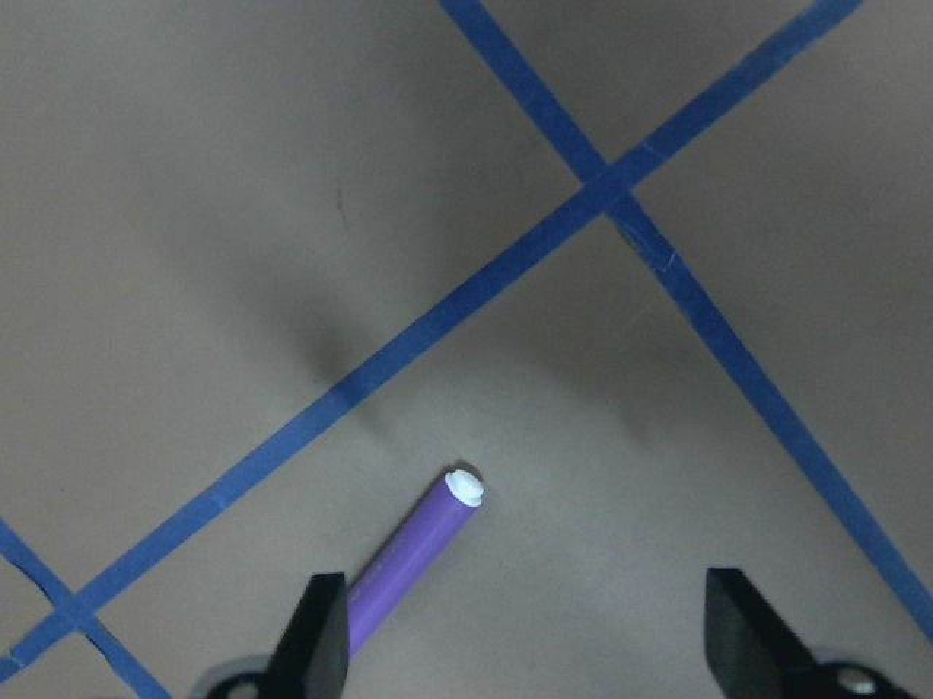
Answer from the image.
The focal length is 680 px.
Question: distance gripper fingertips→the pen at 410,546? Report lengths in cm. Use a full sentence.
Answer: Right now, the pen at 410,546 is 7.5cm from the gripper tips.

